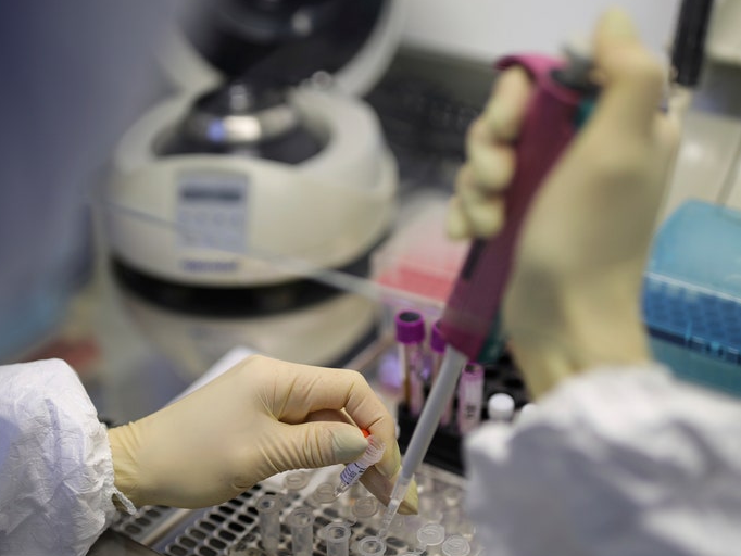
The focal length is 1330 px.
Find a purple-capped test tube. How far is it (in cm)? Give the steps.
Location: (412, 357)
Opposite edges: (406, 308), (414, 415)
Span in the image = √((414 - 406)² + (415 - 308)²) = 107 px
True span ≈ 6.5 cm
Distance from the camera = focal length · true span / span in the image = 1330 · 6.5 / 107 = 80.8 cm
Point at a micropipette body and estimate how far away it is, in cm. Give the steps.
Location: (495, 251)
Opposite edges: (381, 532), (574, 63)
Span in the image = √((574 - 381)² + (532 - 63)²) = 507 px
True span ≈ 22.0 cm
Distance from the camera = focal length · true span / span in the image = 1330 · 22.0 / 507 = 57.7 cm
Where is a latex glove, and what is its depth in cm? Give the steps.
Location: (577, 213)
Opposite edges: (543, 393), (606, 12)
Span in the image = √((606 - 543)² + (393 - 12)²) = 386 px
True span ≈ 16.4 cm
Distance from the camera = focal length · true span / span in the image = 1330 · 16.4 / 386 = 56.5 cm
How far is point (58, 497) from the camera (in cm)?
71.5
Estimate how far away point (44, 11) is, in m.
0.541
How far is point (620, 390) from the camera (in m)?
0.542
